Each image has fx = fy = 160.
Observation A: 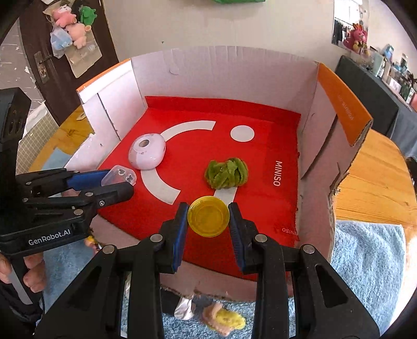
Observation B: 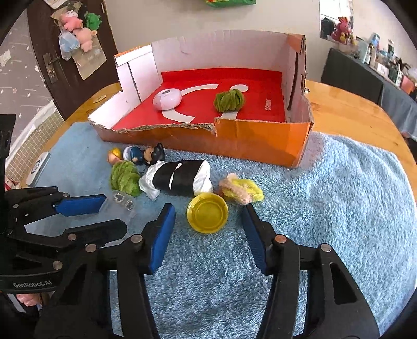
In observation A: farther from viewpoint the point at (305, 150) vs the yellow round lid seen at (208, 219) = the point at (305, 150)
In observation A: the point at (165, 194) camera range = 164 mm
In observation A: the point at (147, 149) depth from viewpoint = 175 mm
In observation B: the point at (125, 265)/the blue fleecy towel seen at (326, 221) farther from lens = the blue fleecy towel seen at (326, 221)
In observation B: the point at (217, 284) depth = 90 mm
